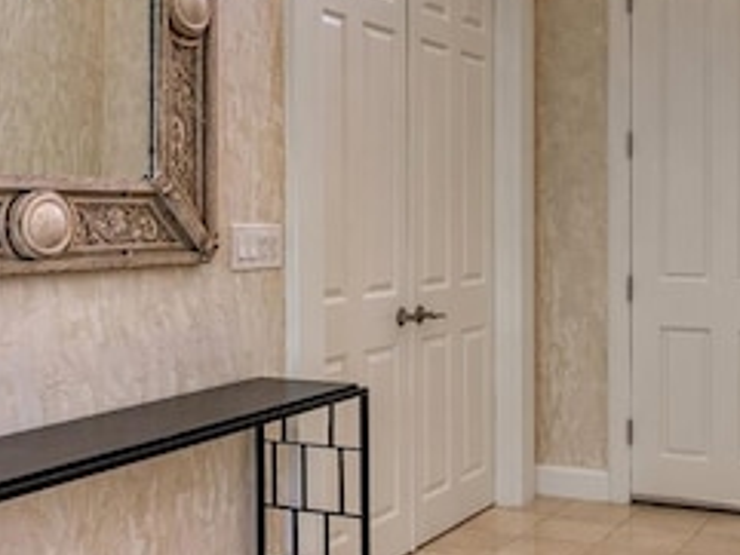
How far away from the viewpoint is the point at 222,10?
9.61ft

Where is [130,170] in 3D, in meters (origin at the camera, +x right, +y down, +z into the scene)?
(-0.54, -0.25, 2.70)

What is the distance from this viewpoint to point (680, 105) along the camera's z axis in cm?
437

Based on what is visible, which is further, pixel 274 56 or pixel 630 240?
pixel 630 240

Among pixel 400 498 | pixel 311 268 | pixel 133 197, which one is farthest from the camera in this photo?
pixel 400 498

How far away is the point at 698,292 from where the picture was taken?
4.40 metres

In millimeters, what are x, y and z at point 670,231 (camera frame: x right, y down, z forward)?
(1227, -185, 4440)

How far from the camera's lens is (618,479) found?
4.61m

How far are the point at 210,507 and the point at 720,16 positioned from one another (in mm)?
2721

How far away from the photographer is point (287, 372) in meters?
3.22

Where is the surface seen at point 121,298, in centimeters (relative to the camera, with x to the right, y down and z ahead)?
(-55, 4, 270)

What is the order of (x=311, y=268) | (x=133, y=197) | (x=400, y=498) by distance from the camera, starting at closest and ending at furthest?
(x=133, y=197), (x=311, y=268), (x=400, y=498)

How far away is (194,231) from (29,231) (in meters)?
0.49

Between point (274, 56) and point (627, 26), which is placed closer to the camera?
point (274, 56)

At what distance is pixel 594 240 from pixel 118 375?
244cm

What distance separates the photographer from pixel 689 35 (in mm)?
4337

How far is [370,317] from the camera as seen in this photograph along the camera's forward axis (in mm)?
3766

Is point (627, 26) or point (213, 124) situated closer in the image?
point (213, 124)

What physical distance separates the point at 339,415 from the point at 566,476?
1539 mm

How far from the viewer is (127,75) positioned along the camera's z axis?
2.69 metres

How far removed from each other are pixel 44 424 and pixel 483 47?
8.40ft

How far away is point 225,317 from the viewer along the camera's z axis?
3.00 m

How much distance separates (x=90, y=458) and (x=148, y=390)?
1.79 feet
